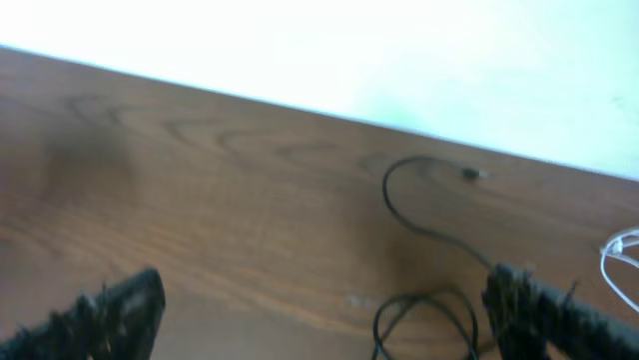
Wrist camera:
measured depth of point 294,308: 39.8 centimetres.
estimated depth of point 313,199: 49.0 centimetres.
which nearer point 570,256 or point 137,281: Point 137,281.
depth at point 623,253: 46.3 centimetres.
point 254,52 distance from viewpoint: 52.2 centimetres.
point 269,134 distance to camera: 56.0 centimetres.
Distance (point 269,134, point 294,308): 29.1 centimetres.
